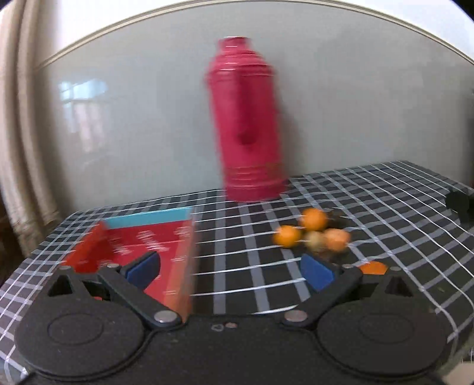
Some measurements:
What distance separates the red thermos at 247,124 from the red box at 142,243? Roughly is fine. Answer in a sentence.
The distance separating the red thermos at 247,124 and the red box at 142,243 is roughly 30 centimeters.

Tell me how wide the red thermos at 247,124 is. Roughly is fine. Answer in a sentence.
The true width of the red thermos at 247,124 is 14 centimeters.

